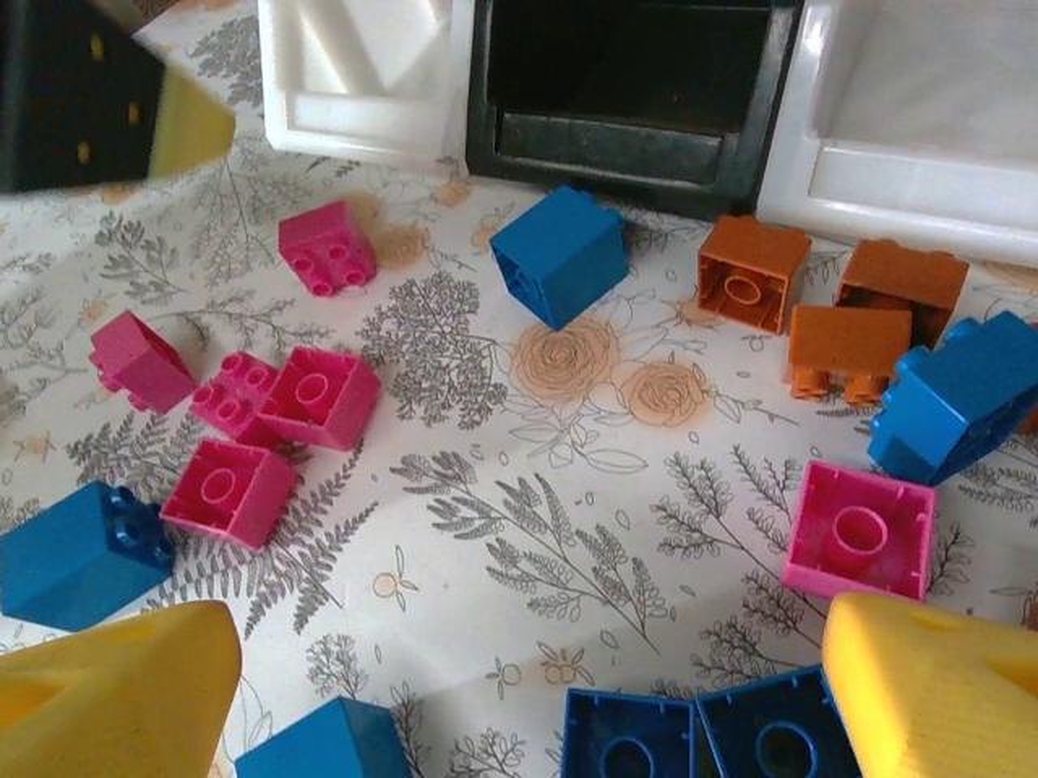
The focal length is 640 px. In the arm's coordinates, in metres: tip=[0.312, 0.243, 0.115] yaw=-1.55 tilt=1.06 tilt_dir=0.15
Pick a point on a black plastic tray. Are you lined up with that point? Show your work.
Black plastic tray: at (609, 149)
Going straight down, the gripper lands at: (603, 710)
Error right in the image ≈ 0.022 m
Error up in the image ≈ 0.184 m
Image right, in the arm's axes = (cos(yaw), sin(yaw)) = (cos(-1.55), sin(-1.55)) = (0.021, -1.000)
Image up, in the arm's axes = (-sin(yaw), cos(yaw)) = (1.000, 0.021)
Move = error right × image right + error up × image up = 0.022 × (0.021, -1.000) + 0.184 × (1.000, 0.021) = (0.184, -0.018) m
Goal = tip + move = (0.312, 0.243) + (0.184, -0.018) = (0.496, 0.225) m
Length of the move = √(0.184² + (-0.018)²) = 0.185 m
Lined up (within 0.02 m)? 0.185 ≥ 0.02, so no
